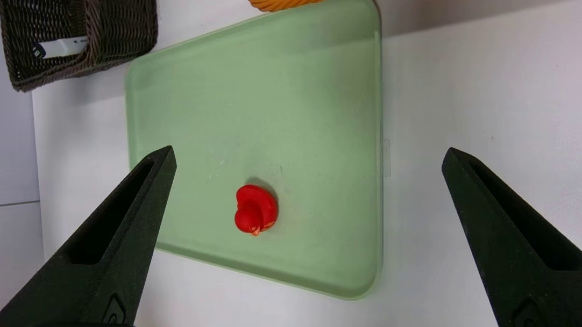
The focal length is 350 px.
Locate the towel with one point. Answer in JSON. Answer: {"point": null}
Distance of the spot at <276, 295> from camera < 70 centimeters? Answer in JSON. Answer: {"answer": true}
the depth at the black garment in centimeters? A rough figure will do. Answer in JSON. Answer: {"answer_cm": null}
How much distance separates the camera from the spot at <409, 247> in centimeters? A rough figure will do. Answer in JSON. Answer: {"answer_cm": 28}
